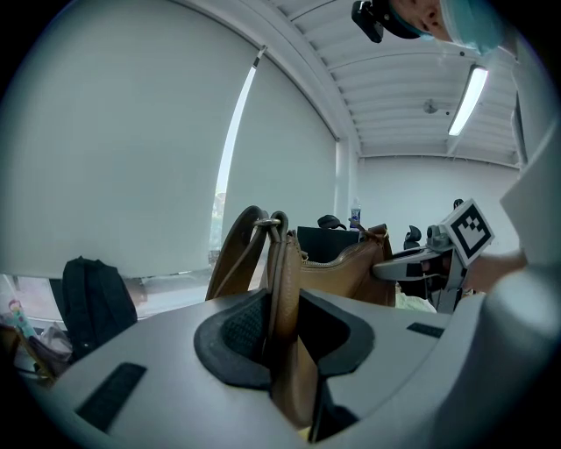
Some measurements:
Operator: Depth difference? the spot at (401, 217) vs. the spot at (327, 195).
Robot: 34.2 cm.
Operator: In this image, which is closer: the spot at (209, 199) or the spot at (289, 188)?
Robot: The spot at (209, 199).
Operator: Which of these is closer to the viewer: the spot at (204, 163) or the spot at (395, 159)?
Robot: The spot at (204, 163).
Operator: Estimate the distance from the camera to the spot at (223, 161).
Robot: 66.8 cm.
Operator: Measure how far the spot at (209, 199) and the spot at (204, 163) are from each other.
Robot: 19.1 cm.
